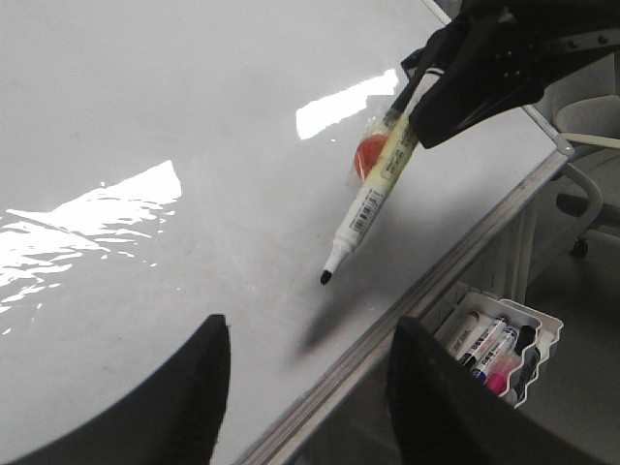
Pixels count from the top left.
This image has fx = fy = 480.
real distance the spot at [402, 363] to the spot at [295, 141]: 27.7 centimetres
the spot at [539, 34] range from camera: 25.0 centimetres
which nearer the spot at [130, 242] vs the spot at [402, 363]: The spot at [402, 363]
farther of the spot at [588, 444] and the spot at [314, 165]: The spot at [588, 444]
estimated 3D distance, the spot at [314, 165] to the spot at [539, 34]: 16.8 centimetres
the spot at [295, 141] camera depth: 36.3 centimetres
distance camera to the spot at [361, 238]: 25.0 centimetres
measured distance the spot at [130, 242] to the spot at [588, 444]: 135.6 centimetres
